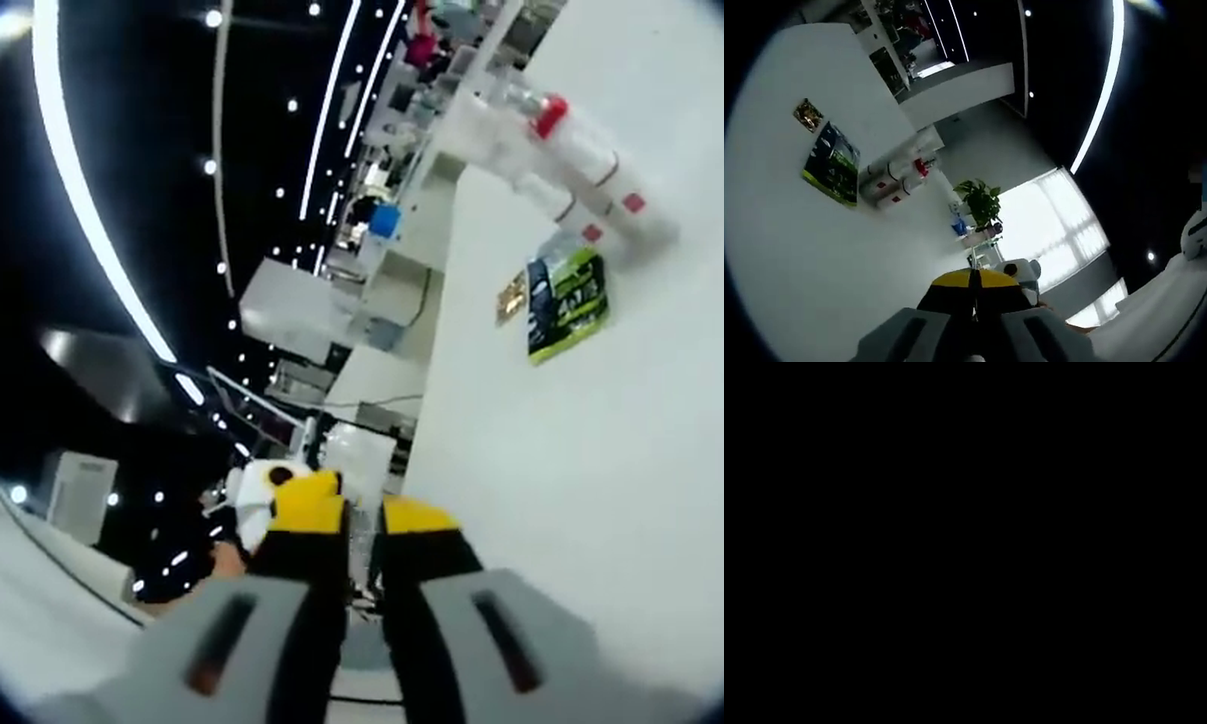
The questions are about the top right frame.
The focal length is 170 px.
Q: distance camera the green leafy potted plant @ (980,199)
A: 1.104 meters.
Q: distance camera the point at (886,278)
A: 0.221 meters.
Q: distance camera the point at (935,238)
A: 0.556 meters.
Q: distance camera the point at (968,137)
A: 3.236 meters.
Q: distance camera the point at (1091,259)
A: 1.788 meters.
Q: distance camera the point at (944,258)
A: 0.535 meters.
